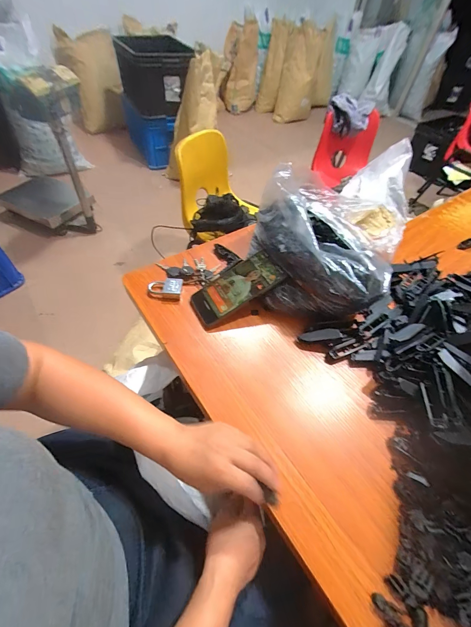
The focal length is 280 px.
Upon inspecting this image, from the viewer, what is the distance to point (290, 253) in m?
0.461

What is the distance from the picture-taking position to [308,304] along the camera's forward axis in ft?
1.554

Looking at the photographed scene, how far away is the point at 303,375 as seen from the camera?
17.40 inches

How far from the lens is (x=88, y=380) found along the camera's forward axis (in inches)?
12.95

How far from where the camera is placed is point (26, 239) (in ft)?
4.704

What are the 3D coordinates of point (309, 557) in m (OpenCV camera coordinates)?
(0.082, 0.271, 0.307)

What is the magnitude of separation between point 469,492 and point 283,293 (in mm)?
347

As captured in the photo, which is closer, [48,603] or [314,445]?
[48,603]

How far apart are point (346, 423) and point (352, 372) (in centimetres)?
8.6

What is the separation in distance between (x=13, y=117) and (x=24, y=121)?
115mm

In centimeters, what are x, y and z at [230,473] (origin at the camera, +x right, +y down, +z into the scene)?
(-0.5, 17.3, 29.9)

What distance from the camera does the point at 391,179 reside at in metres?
1.366

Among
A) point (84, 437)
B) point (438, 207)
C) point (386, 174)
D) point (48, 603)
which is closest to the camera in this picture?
point (48, 603)

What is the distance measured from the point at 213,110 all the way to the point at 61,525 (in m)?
2.231

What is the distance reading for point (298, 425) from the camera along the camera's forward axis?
1.303 ft

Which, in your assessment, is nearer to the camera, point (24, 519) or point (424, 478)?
point (24, 519)

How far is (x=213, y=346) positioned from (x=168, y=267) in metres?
0.200

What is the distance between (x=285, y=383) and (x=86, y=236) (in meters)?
1.521

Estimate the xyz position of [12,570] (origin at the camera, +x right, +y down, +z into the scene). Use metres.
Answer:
(-0.131, 0.151, 0.162)

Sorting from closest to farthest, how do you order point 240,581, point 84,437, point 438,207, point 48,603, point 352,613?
point 48,603 < point 352,613 < point 240,581 < point 84,437 < point 438,207

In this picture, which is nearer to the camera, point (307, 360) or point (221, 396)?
point (221, 396)

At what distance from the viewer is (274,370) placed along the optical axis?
1.450 ft

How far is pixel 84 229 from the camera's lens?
1545 millimetres
